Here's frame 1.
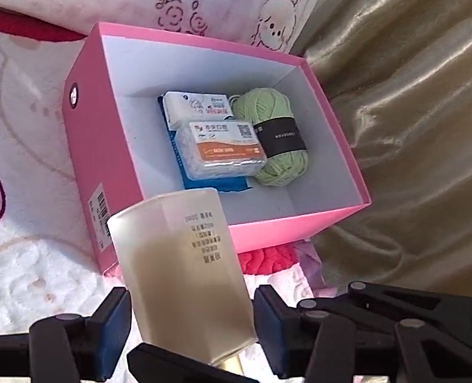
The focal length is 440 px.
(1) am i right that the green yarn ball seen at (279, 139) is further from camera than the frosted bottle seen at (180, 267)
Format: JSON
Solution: {"result": true}
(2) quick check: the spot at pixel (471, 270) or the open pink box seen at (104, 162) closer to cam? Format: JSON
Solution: {"result": "open pink box seen at (104, 162)"}
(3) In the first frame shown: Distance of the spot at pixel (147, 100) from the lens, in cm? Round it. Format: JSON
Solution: {"result_cm": 48}
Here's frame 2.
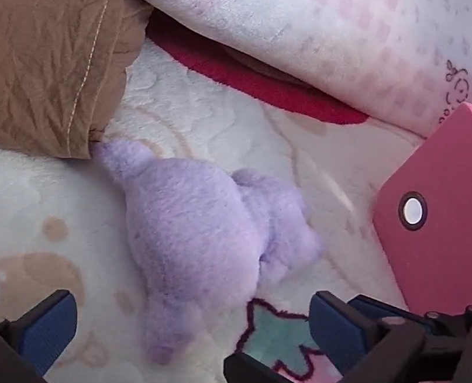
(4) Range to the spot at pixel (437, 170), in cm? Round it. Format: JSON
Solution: {"result_cm": 25}
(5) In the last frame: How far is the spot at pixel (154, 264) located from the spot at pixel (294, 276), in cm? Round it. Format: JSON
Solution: {"result_cm": 9}
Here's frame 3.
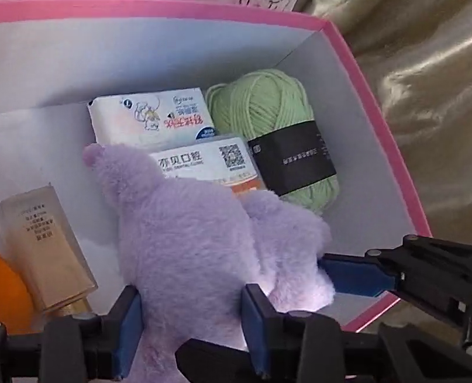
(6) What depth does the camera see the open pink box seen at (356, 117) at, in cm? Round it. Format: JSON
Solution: {"result_cm": 31}
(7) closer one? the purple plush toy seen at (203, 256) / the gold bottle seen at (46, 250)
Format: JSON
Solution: {"result": "purple plush toy"}
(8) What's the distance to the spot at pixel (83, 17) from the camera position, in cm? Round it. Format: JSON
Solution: {"result_cm": 20}
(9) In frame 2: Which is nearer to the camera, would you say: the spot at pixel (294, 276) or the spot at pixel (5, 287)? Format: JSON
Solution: {"result": "spot at pixel (5, 287)"}
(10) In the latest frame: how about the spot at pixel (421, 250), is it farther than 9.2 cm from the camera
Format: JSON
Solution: {"result": true}
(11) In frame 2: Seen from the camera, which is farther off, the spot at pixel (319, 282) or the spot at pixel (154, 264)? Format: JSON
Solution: {"result": "spot at pixel (319, 282)"}
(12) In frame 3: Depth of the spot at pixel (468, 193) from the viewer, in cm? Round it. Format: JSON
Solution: {"result_cm": 54}
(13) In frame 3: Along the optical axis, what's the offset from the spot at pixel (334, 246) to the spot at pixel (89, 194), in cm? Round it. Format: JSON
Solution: {"result_cm": -8}
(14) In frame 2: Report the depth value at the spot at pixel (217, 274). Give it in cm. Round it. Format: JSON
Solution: {"result_cm": 18}
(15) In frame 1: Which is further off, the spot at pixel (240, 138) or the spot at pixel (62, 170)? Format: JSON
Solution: {"result": "spot at pixel (240, 138)"}
